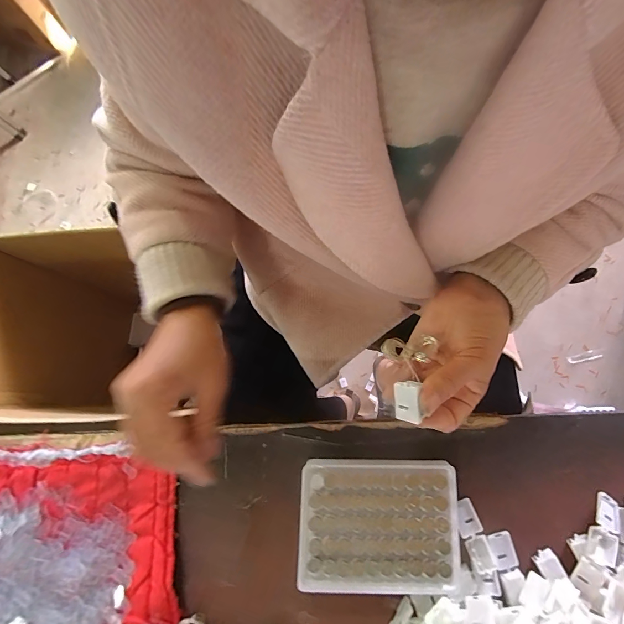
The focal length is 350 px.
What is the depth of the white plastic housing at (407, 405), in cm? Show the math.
Endpoints: (407, 380), (408, 423)
Real size ≈ 3.0 cm
Size in pixels = sqrt((408 - 407)^2 + (423 - 380)^2) = 43 px
Distance = focal length * real size / size in pixels = 350 * 3.0 / 43 = 24.4 cm
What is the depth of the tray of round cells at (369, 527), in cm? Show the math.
Endpoints: (298, 529), (458, 528)
Real size ≈ 13.8 cm
Size in pixels = sqrt((458 - 298)^2 + (529 - 528)^2) = 160 px
Distance = focal length * real size / size in pixels = 350 * 13.8 / 160 = 30.2 cm
